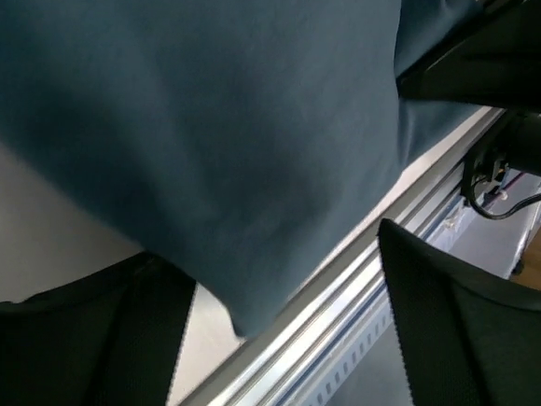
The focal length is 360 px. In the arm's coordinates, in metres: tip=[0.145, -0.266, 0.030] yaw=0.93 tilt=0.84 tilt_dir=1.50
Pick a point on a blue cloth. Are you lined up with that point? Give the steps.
Blue cloth: at (209, 102)
Where the gripper would land if it went straight down: (255, 208)
Offset right in the image ≈ -0.021 m
Offset up in the image ≈ 0.053 m
Image right, in the arm's axes = (cos(yaw), sin(yaw)) = (cos(0.93), sin(0.93)) = (0.598, 0.802)
Image up, in the arm's axes = (-sin(yaw), cos(yaw)) = (-0.802, 0.598)
Move = offset right × image right + offset up × image up = -0.021 × (0.598, 0.802) + 0.053 × (-0.802, 0.598) = (-0.055, 0.015) m
Goal = tip + move = (0.145, -0.266) + (-0.055, 0.015) = (0.090, -0.251) m
Length of the move = √((-0.055)² + 0.015²) = 0.057 m
Lined up (within 0.02 m)? 0.057 ≥ 0.02, so no
